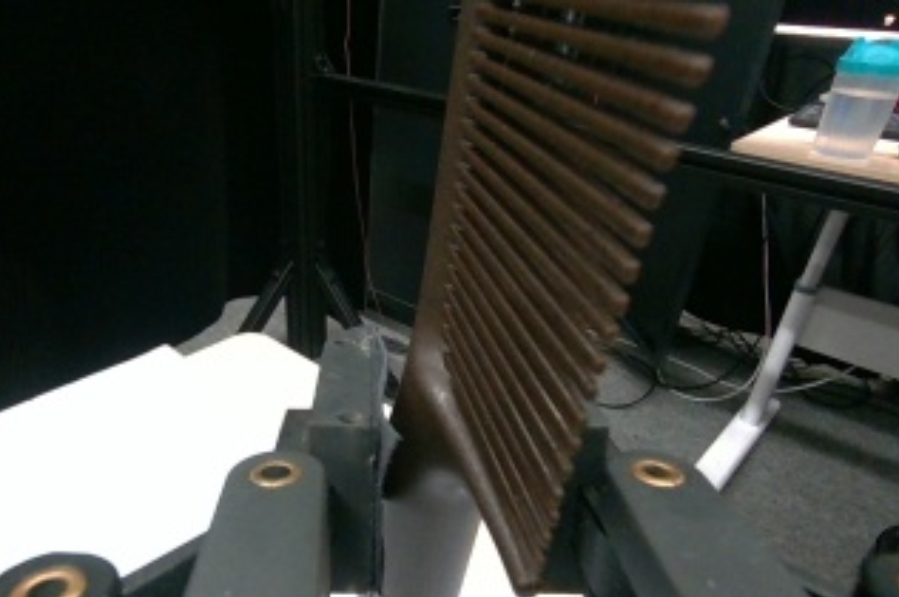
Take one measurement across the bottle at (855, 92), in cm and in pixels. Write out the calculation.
Physical span ≈ 8.4 cm
Edge pixels: (835, 82), (891, 112)
Span in the image = √((891 - 835)² + (112 - 82)²) = 64 px
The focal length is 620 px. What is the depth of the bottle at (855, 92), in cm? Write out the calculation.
Distance from the camera = focal length · physical span / span in the image = 620 · 8.4 / 64 = 81.4 cm
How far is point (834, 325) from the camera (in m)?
1.311
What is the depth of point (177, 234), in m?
1.315
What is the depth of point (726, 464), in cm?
135.9
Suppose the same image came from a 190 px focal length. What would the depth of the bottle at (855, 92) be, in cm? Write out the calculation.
Distance from the camera = focal length · physical span / span in the image = 190 · 8.4 / 64 = 24.9 cm
